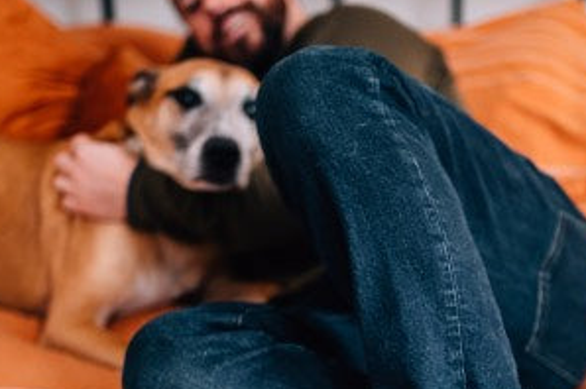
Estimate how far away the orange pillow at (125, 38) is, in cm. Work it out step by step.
Opposite edges: (68, 27), (179, 51)
Actual span ≈ 26.5 cm
Span in pixels = √((179 - 68)² + (51 - 27)²) = 114 px
Focal length ≈ 890 px
Distance = focal length × actual span / span in pixels = 890 × 26.5 / 114 = 206.9 cm
